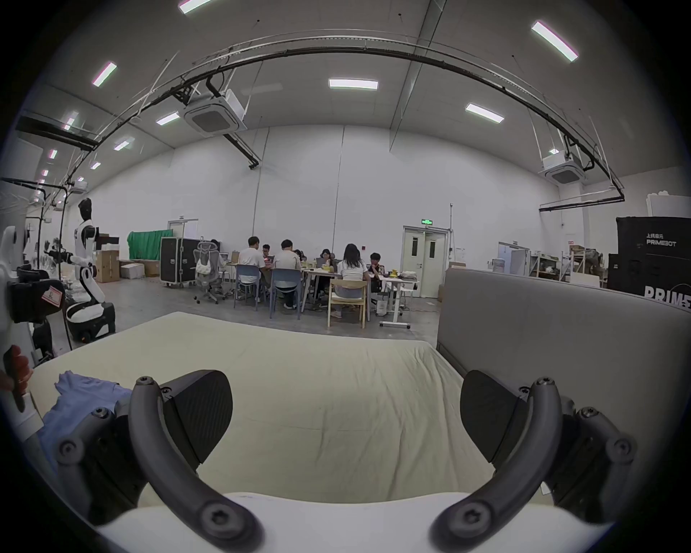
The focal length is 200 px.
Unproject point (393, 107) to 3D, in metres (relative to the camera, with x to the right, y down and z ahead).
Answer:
(1.429, -4.975, 4.568)

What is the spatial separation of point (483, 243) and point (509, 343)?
7106 mm

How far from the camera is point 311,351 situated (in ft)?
3.510

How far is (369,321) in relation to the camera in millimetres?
3561

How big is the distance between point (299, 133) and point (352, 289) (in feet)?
19.812

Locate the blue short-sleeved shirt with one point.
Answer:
(80, 402)

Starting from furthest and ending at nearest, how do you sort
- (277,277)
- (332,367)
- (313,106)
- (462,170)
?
(462,170) → (313,106) → (277,277) → (332,367)

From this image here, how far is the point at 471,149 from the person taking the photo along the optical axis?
18.682 feet

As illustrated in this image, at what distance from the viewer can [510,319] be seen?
586mm

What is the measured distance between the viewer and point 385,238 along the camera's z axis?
20.189 feet

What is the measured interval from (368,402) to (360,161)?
6.696 m

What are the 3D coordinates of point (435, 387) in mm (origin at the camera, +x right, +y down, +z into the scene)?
(392, 481, 755)

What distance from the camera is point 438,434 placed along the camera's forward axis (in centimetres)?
48.3

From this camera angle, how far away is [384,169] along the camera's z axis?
5.918 m

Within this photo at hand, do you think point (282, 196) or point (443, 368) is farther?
point (282, 196)

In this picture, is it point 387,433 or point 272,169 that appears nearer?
point 387,433

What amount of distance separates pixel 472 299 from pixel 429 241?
5.916 meters

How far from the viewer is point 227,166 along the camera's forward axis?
19.479ft
